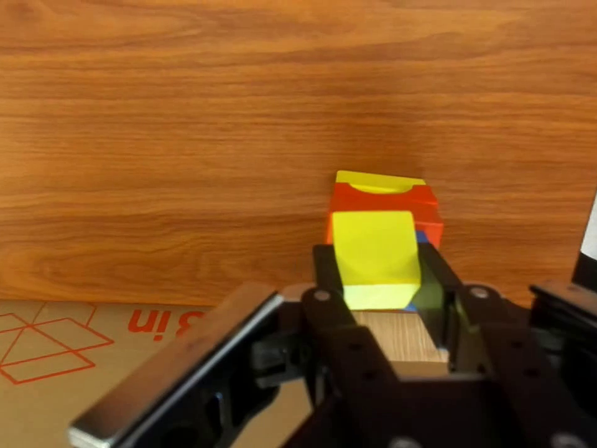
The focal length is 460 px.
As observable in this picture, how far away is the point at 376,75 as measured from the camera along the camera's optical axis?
0.988ft

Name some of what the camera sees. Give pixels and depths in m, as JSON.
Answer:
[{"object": "yellow block", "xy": [376, 248], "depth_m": 0.168}]

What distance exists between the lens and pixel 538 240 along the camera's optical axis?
0.342m

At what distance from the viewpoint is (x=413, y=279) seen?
160mm

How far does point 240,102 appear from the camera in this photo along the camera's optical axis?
1.032 ft

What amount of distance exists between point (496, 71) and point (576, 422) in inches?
10.67

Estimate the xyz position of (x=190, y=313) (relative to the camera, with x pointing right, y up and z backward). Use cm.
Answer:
(-9.2, -7.6, -38.8)

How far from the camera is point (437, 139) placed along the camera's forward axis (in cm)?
31.6

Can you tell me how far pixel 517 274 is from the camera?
0.354 m

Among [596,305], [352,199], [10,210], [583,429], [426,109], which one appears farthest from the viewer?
[10,210]

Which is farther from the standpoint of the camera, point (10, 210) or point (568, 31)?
point (10, 210)

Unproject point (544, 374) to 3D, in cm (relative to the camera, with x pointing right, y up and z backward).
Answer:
(4.7, -2.9, -8.6)

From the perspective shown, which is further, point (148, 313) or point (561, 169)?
point (148, 313)

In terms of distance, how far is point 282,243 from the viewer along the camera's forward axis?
0.358 meters

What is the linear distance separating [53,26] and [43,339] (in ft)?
0.798

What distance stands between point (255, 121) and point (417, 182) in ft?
0.400

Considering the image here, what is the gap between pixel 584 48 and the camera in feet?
0.938

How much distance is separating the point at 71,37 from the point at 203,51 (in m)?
0.088
